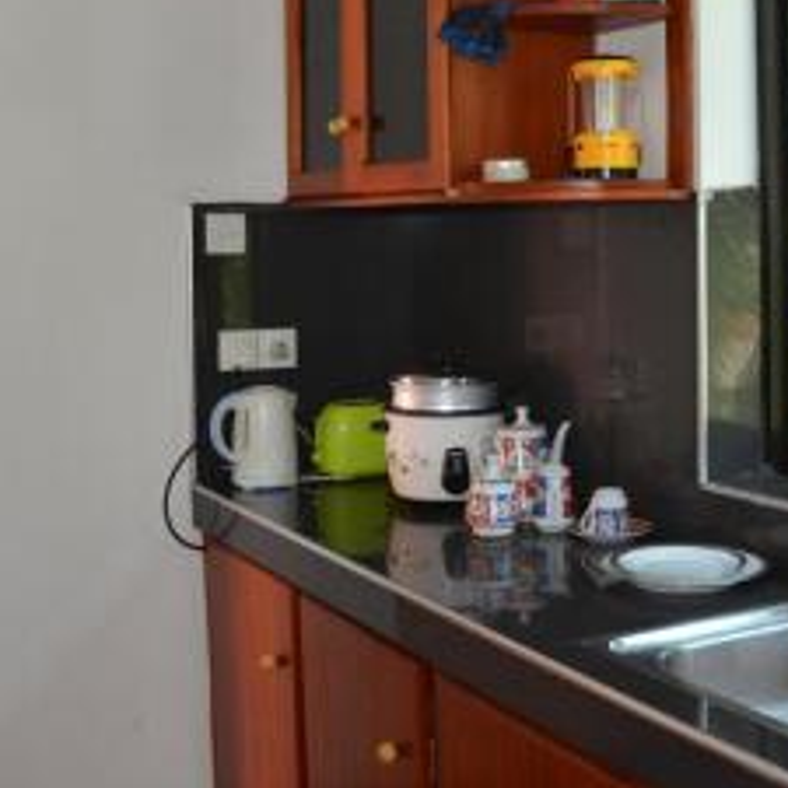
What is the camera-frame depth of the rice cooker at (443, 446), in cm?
247.7
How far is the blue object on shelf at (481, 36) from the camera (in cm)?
216.8
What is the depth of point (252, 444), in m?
2.693
